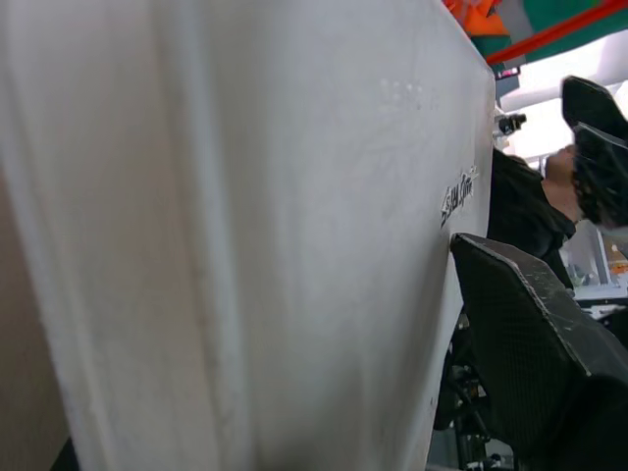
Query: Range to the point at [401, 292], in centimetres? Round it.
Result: roughly 7 centimetres
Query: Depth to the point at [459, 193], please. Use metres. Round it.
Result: roughly 0.10 metres
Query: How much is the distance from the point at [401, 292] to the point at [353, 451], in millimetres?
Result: roughly 29 millimetres
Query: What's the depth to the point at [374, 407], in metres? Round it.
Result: roughly 0.07 metres
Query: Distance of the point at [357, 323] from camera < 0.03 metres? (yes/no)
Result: no
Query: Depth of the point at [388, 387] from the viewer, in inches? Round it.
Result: roughly 3 inches
